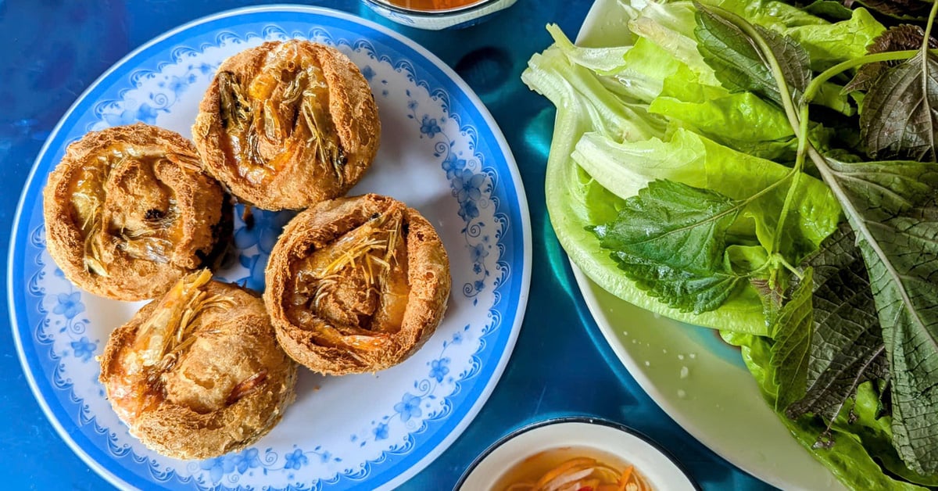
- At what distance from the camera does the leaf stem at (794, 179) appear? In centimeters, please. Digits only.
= 33.4
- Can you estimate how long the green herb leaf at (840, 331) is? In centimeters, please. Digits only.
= 8.1
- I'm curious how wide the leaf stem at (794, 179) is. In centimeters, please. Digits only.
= 0.3
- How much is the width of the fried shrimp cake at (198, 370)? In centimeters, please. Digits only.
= 7.6
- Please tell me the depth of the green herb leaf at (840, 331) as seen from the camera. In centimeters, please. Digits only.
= 32.4
